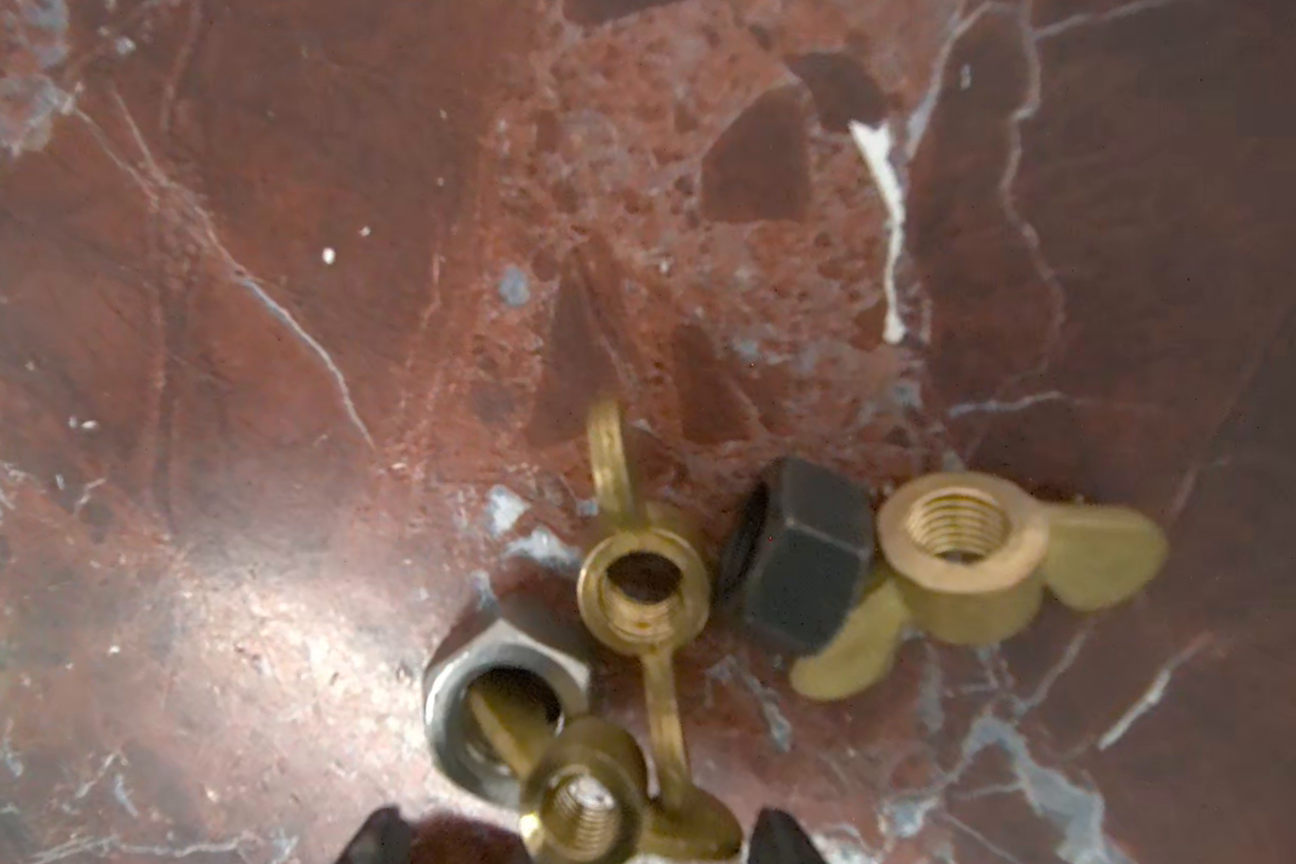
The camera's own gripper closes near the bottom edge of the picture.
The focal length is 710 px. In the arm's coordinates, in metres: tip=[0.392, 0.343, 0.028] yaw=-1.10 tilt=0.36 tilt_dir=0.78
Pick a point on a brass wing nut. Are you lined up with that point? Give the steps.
Brass wing nut: at (584, 816)
Where the gripper would land: (581, 839)
Error right in the image ≈ 0.001 m
Error up in the image ≈ 0.008 m
Image right, in the arm's axes = (cos(yaw), sin(yaw)) = (cos(-1.10), sin(-1.10)) = (0.454, -0.891)
Image up, in the arm's axes = (-sin(yaw), cos(yaw)) = (0.891, 0.454)
Move = error right × image right + error up × image up = 0.001 × (0.454, -0.891) + 0.008 × (0.891, 0.454) = (0.008, 0.003) m
New position = tip + move = (0.392, 0.343) + (0.008, 0.003) = (0.400, 0.346) m
Distance to move = √(0.008² + 0.003²) = 0.009 m
Lined up (within 0.02 m)? 0.009 < 0.02, so yes
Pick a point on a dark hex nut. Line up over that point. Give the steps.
Dark hex nut: at (796, 567)
Where the gripper would land: (581, 839)
Error right in the image ≈ 0.025 m
Error up in the image ≈ 0.038 m
Image right, in the arm's axes = (cos(yaw), sin(yaw)) = (cos(-1.10), sin(-1.10)) = (0.454, -0.891)
Image up, in the arm's axes = (-sin(yaw), cos(yaw)) = (0.891, 0.454)
Move = error right × image right + error up × image up = 0.025 × (0.454, -0.891) + 0.038 × (0.891, 0.454) = (0.045, -0.005) m
New position = tip + move = (0.392, 0.343) + (0.045, -0.005) = (0.437, 0.338) m
Distance to move = √(0.045² + (-0.005)²) = 0.045 m
Lined up to begin with (within 0.02 m)? 0.045 ≥ 0.02, so no
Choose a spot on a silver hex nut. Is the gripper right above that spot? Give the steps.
Silver hex nut: at (447, 721)
Where the gripper would land: (581, 839)
Error right in the image ≈ -0.019 m
Error up in the image ≈ 0.013 m
Image right, in the arm's axes = (cos(yaw), sin(yaw)) = (cos(-1.10), sin(-1.10)) = (0.454, -0.891)
Image up, in the arm's axes = (-sin(yaw), cos(yaw)) = (0.891, 0.454)
Move = error right × image right + error up × image up = -0.019 × (0.454, -0.891) + 0.013 × (0.891, 0.454) = (0.003, 0.023) m
New position = tip + move = (0.392, 0.343) + (0.003, 0.023) = (0.395, 0.366) m
Distance to move = √(0.003² + 0.023²) = 0.023 m
Lined up (within 0.02 m)? 0.023 ≥ 0.02, so no
